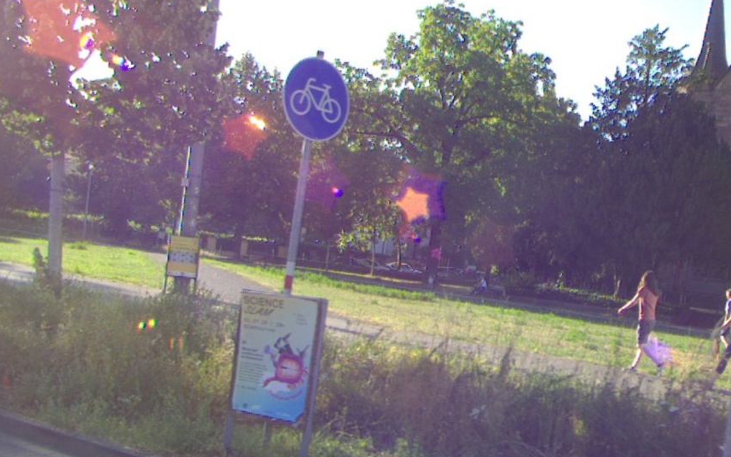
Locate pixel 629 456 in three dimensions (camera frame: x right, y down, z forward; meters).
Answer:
(2.08, 1.73, 6.33)

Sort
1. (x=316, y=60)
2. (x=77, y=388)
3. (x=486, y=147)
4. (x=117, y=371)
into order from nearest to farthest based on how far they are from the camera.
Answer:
(x=316, y=60)
(x=77, y=388)
(x=117, y=371)
(x=486, y=147)

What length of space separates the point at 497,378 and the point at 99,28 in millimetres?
7970

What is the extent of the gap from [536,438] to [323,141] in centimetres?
303

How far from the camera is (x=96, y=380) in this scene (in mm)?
7902

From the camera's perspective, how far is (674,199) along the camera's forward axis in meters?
39.5

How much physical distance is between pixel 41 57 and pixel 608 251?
35.8 meters

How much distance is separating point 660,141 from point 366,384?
121 ft

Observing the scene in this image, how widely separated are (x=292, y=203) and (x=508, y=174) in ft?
56.1

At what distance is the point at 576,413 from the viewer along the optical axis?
667 cm

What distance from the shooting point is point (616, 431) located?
20.8 feet

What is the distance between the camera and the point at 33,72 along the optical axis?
12.6 m

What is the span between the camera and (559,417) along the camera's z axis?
23.2 feet

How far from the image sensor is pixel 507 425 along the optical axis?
697 centimetres

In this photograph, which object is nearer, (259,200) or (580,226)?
(580,226)

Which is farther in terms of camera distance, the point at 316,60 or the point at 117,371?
the point at 117,371

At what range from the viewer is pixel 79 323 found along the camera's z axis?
9414mm

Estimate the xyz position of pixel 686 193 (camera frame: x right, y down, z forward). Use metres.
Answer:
(15.57, -1.74, 39.31)

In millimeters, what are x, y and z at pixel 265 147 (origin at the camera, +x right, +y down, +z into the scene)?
(-6490, -5136, 59210)

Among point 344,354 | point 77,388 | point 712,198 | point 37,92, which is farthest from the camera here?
point 712,198

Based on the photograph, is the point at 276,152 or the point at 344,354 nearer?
the point at 344,354

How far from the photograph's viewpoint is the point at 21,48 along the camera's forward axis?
12643mm

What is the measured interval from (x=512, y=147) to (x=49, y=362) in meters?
41.6
